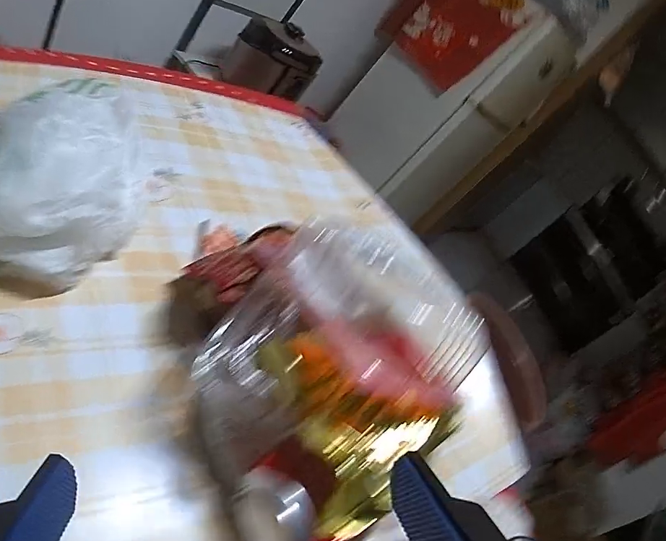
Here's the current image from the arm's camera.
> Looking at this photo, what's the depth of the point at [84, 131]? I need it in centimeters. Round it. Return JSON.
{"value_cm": 25}
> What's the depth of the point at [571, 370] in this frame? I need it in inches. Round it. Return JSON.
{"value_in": 105}
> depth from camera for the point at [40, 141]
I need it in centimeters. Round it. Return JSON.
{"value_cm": 23}
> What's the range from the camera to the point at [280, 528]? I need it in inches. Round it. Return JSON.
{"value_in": 9}
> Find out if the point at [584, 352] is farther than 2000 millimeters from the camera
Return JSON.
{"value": true}
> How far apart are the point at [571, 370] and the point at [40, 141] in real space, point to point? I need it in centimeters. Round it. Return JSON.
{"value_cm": 312}
